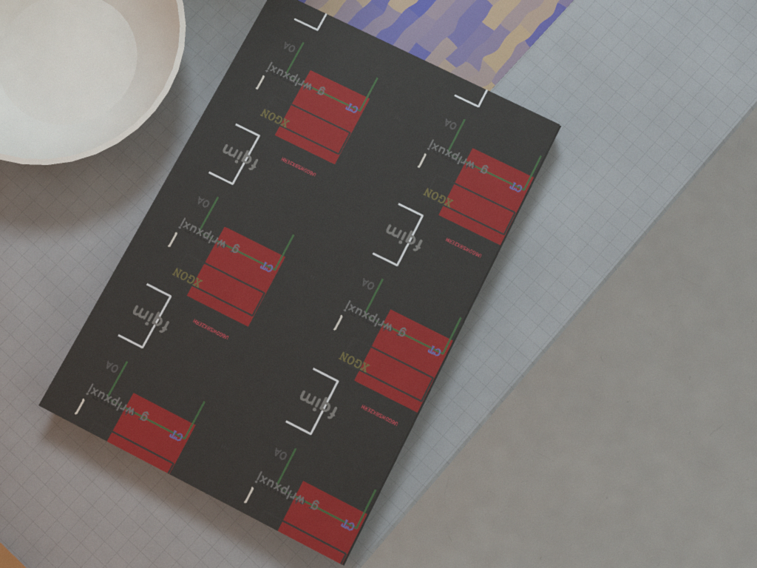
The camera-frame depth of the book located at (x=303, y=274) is 0.508 metres.
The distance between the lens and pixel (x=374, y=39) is 0.531 metres.
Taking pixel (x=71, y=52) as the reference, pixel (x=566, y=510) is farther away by 0.845 metres.
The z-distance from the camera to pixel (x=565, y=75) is 0.546 metres.
